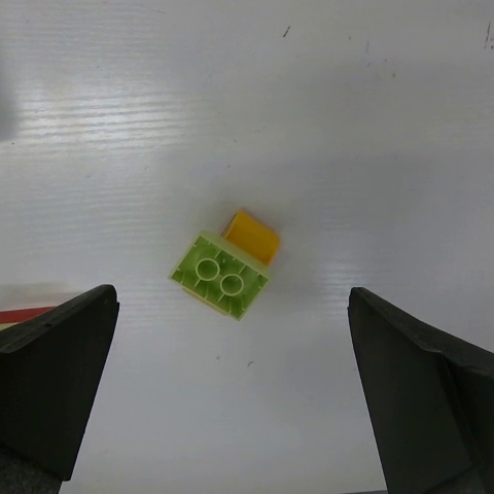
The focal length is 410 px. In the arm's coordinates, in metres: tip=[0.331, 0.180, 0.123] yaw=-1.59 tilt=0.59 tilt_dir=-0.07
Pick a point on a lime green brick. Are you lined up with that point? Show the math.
Lime green brick: at (215, 270)
Spot straight below the gripper: (233, 237)
Gap right in the picture ≈ -0.010 m
Gap up in the picture ≈ -0.015 m
Picture right, in the arm's axes = (cos(yaw), sin(yaw)) = (cos(-1.59), sin(-1.59)) = (-0.019, -1.000)
Picture up, in the arm's axes = (-sin(yaw), cos(yaw)) = (1.000, -0.019)
Move = gap right · picture right + gap up · picture up = -0.010 · (-0.019, -1.000) + (-0.015) · (1.000, -0.019) = (-0.015, 0.010) m
Goal = tip + move = (0.331, 0.180) + (-0.015, 0.010) = (0.316, 0.190) m
Distance to move = √((-0.015)² + 0.010²) = 0.018 m
Lined up (within 0.02 m)? 0.018 < 0.02, so yes
